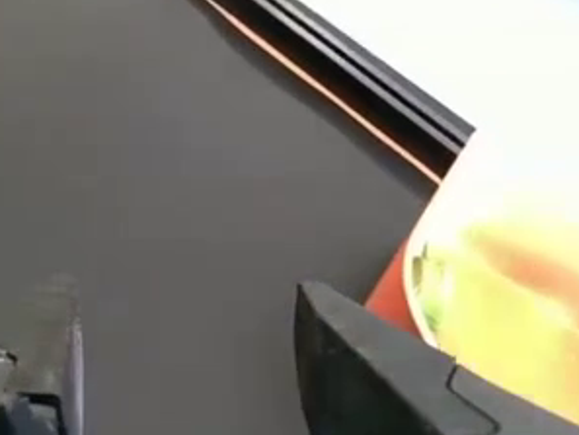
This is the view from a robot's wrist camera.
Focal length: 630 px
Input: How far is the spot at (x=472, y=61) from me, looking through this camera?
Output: 85.0 in
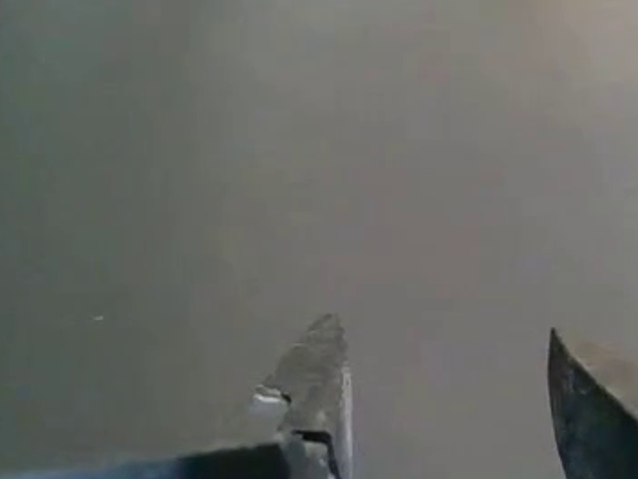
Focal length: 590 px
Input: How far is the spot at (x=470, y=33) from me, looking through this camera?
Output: 15.3 in
